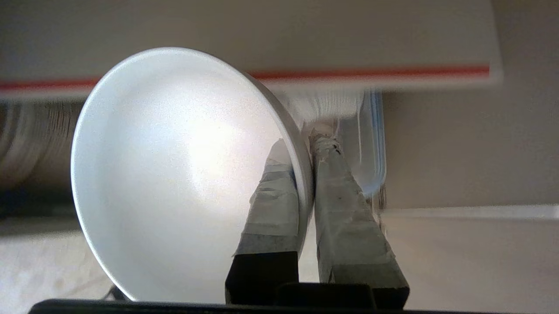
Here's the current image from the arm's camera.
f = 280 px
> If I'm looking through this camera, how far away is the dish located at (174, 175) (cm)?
~17.0 centimeters
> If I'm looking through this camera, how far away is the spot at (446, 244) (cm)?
~28.3 centimeters
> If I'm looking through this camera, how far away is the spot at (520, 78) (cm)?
~18.4 centimeters
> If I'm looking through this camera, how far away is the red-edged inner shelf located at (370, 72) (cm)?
~22.4 centimeters
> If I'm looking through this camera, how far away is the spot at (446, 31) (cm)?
~22.9 centimeters
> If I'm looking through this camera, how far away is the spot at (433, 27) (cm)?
~23.0 centimeters
